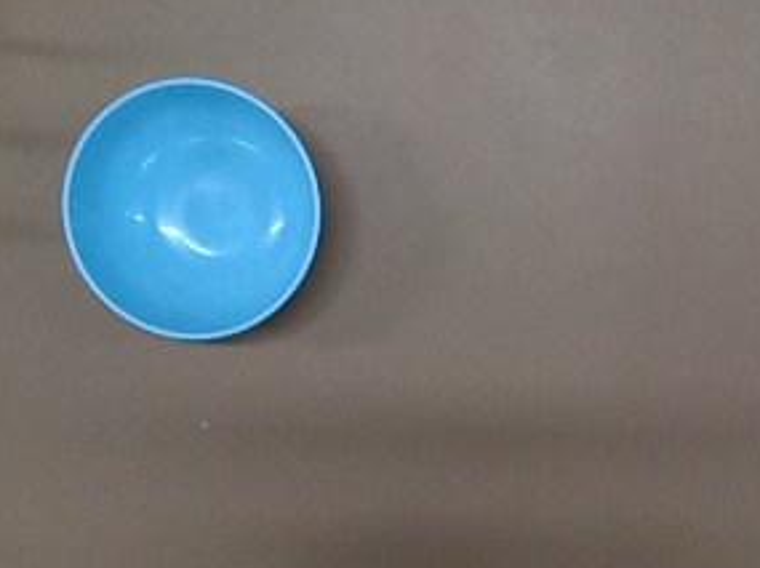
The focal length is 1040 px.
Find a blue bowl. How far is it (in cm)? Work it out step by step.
Position in the image: (188, 193)
Endpoints: (99, 116), (284, 301)
Span in pixels = sqrt((284 - 99)^2 + (301 - 116)^2) = 262 px
Actual span: about 13.5 cm
Distance from the camera = focal length * actual span / span in pixels = 1040 * 13.5 / 262 = 53.6 cm
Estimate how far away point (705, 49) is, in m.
0.573
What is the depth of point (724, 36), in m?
0.572
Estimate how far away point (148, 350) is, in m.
0.596
